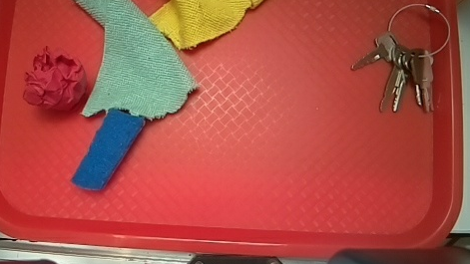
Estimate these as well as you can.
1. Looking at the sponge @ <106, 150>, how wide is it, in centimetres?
It's about 2.9 cm across.
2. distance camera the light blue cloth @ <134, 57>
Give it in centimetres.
28.1 cm.
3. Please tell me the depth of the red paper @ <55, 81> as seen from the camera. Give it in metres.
The camera is 0.253 m from the red paper @ <55, 81>.
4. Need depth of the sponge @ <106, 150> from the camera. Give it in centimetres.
It's roughly 26.3 cm from the lens.
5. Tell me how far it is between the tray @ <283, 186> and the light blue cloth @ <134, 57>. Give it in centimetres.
Best guess: 16.9 cm.
